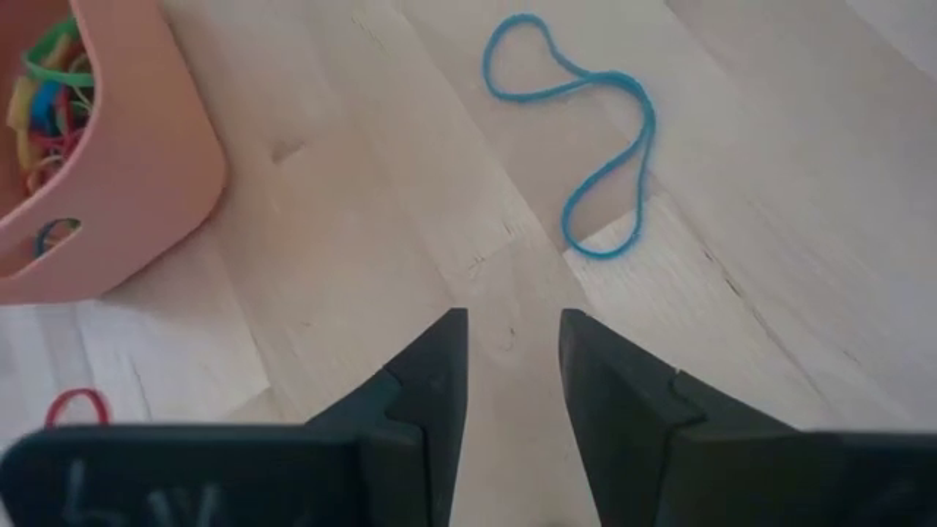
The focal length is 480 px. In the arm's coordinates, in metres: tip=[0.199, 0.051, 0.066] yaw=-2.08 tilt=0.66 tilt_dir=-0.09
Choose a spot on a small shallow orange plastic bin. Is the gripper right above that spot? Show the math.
Small shallow orange plastic bin: pixel (138, 183)
Spot straight below the gripper: (555, 355)
Offset right in the picture ≈ -0.157 m
Offset up in the picture ≈ 0.068 m
Picture right, in the arm's axes = (cos(yaw), sin(yaw)) = (cos(-2.08), sin(-2.08)) = (-0.487, -0.873)
Picture up, in the arm's axes = (-sin(yaw), cos(yaw)) = (0.873, -0.487)
Move = offset right × picture right + offset up × picture up = -0.157 × (-0.487, -0.873) + 0.068 × (0.873, -0.487) = (0.136, 0.104) m
Target = tip + move = (0.199, 0.051) + (0.136, 0.104) = (0.335, 0.155) m
Distance to move = √(0.136² + 0.104²) = 0.171 m
Lined up (within 0.02 m)? 0.171 ≥ 0.02, so no
